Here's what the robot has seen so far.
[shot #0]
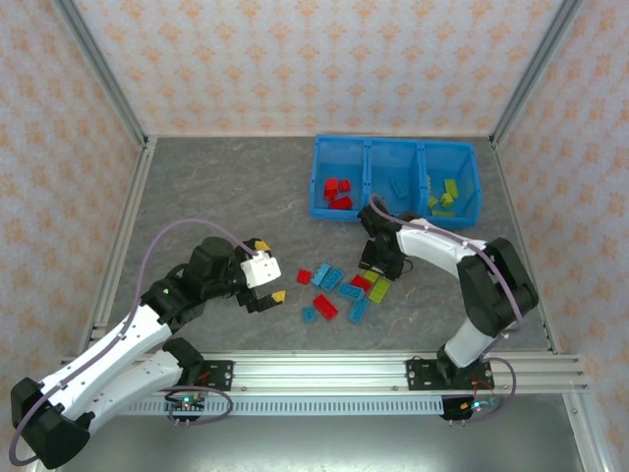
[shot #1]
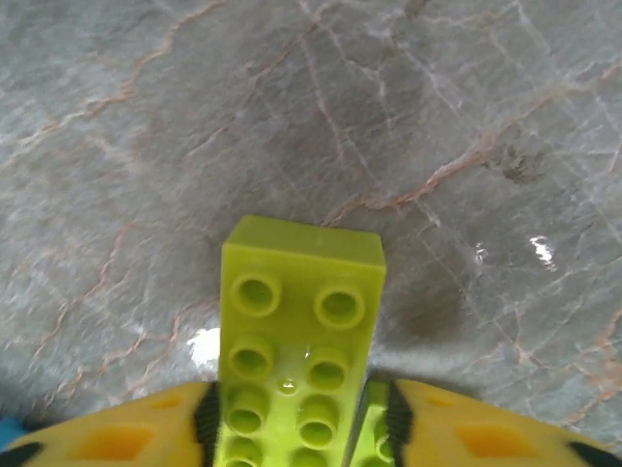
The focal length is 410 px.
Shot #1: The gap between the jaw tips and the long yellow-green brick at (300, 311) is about 0.026m.
